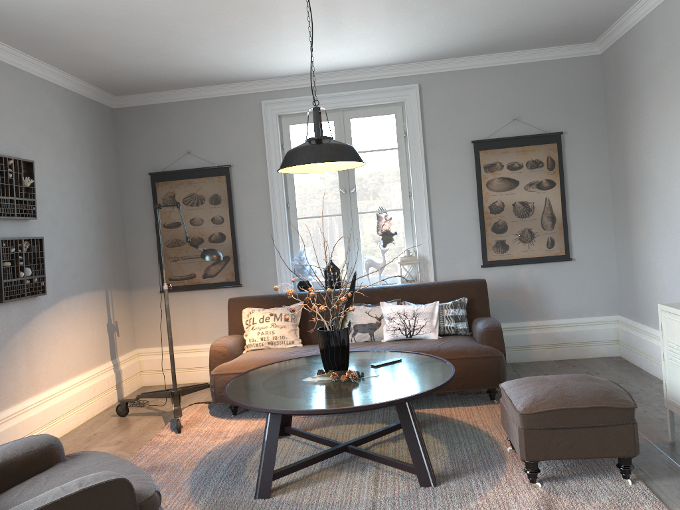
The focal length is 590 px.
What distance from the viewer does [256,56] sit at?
4646 mm

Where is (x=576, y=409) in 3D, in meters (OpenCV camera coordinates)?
(1.09, 0.73, 2.71)

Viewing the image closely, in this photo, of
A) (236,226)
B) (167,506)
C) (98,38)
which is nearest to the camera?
(167,506)

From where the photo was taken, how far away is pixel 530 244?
5.23m

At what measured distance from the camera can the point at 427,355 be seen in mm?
3653

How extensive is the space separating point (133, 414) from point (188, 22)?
297cm

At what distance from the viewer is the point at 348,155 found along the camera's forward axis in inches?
124

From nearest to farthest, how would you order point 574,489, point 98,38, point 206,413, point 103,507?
1. point 103,507
2. point 574,489
3. point 98,38
4. point 206,413

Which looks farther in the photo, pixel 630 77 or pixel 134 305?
pixel 134 305

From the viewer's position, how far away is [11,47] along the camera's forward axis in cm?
398

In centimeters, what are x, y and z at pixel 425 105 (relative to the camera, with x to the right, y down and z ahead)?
(77, -131, 530)

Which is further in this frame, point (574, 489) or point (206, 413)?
point (206, 413)

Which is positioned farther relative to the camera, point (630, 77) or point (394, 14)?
point (630, 77)

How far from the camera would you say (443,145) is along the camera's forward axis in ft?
17.4

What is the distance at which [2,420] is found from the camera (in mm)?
3684

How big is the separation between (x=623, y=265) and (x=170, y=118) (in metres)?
4.27

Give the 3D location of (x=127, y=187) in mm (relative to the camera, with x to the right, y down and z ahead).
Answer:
(-2021, -604, 5592)

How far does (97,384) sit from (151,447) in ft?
4.35

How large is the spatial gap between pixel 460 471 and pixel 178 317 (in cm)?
337

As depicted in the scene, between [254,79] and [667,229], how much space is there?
3.58 m

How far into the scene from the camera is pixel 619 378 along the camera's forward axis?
4494 millimetres

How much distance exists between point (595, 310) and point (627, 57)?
2136mm

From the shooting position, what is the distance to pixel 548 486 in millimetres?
2762
